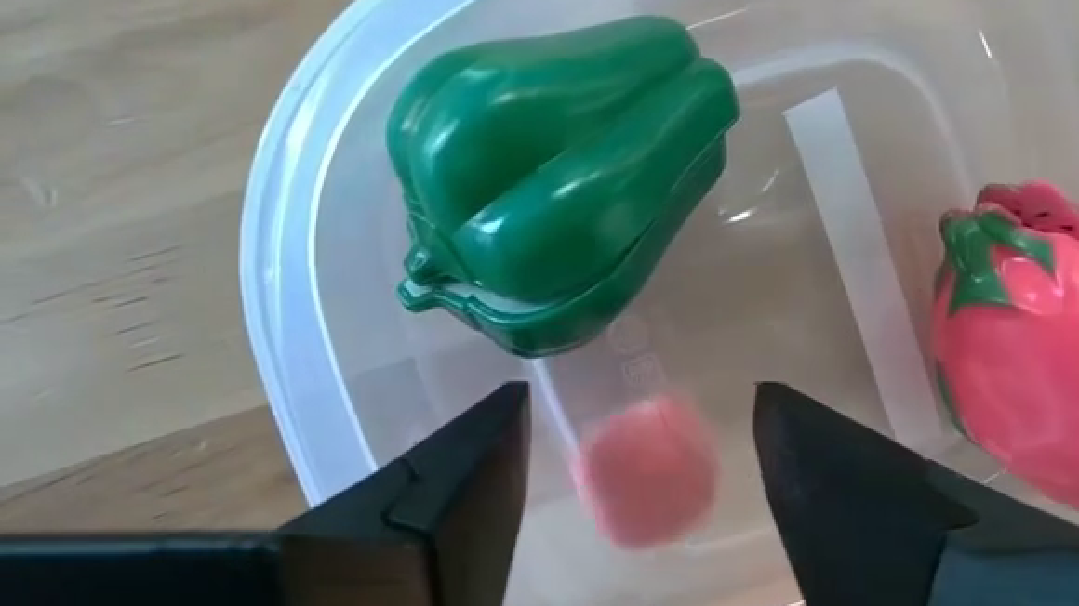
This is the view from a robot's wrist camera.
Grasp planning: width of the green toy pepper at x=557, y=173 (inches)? 1.9
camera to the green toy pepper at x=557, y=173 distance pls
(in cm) 8.1
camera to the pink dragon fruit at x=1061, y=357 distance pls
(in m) 0.093
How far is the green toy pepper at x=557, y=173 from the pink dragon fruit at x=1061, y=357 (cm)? 8.3
